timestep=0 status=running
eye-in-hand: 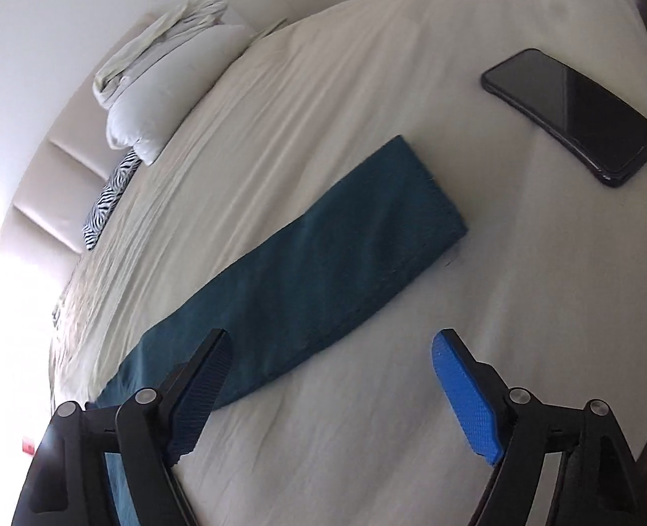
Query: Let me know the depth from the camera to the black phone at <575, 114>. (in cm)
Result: Roughly 13 cm.
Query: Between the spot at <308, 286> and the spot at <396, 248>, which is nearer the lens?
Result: The spot at <396, 248>.
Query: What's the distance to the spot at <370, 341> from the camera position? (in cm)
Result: Roughly 17 cm.
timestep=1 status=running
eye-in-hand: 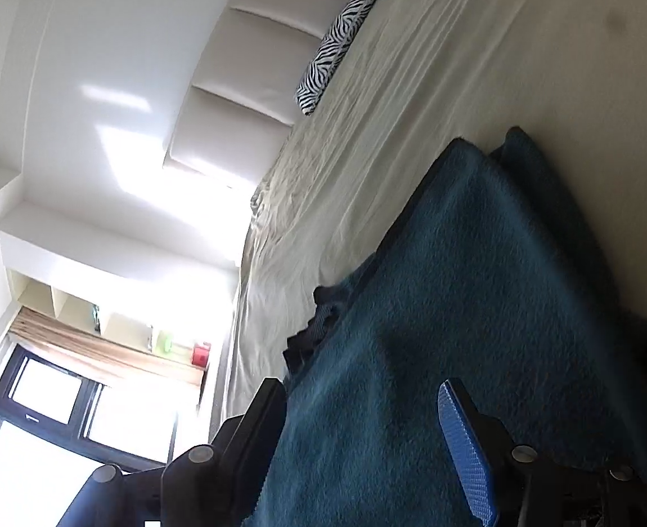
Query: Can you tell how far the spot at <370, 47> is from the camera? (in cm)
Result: Roughly 68 cm.
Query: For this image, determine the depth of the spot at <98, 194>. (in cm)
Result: Roughly 196 cm.
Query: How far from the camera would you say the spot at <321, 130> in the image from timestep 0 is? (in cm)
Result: Roughly 30 cm.
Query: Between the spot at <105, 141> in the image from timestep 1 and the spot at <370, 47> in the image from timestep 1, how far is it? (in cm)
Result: Roughly 183 cm.
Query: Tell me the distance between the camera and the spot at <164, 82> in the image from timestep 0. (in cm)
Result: Roughly 81 cm.
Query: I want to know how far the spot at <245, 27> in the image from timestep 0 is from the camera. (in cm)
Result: Roughly 91 cm.
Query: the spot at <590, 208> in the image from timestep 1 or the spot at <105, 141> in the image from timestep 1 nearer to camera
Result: The spot at <590, 208> in the image from timestep 1.
